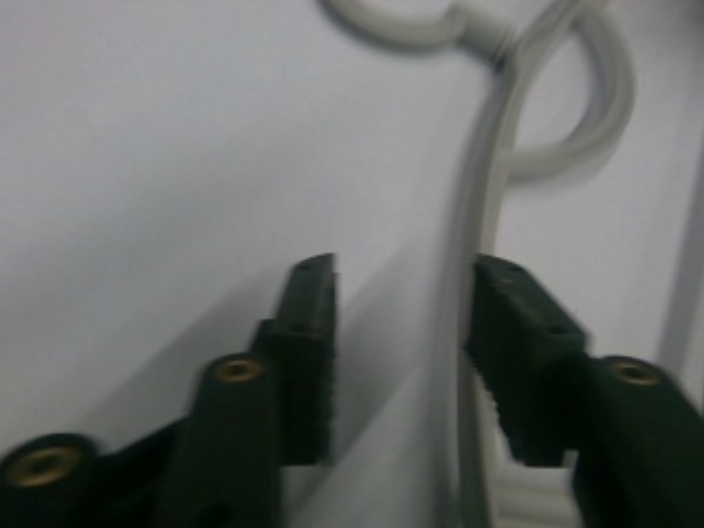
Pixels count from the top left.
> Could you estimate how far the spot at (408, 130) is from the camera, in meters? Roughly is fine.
0.17
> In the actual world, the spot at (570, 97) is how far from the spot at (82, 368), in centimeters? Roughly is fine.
19
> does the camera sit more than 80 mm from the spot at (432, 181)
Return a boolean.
True
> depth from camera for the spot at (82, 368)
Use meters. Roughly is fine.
0.12
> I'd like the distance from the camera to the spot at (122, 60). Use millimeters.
155
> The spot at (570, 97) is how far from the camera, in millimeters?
191
